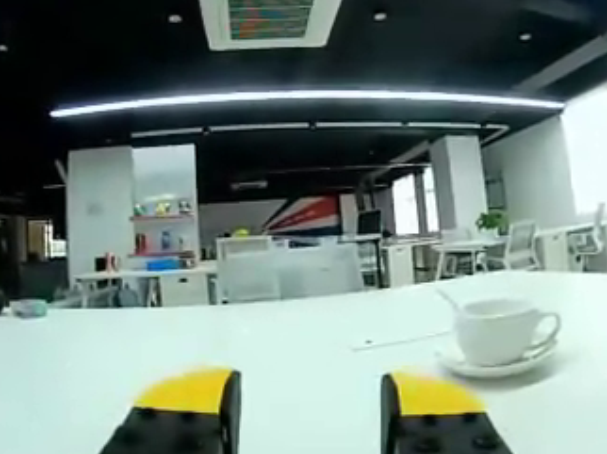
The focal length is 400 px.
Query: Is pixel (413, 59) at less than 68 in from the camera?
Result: no
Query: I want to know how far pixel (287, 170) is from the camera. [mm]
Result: Its depth is about 5573 mm.
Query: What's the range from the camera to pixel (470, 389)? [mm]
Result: About 367 mm.
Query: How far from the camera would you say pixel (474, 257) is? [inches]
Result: It's roughly 165.1 in from the lens.
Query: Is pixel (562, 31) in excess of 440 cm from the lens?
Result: no
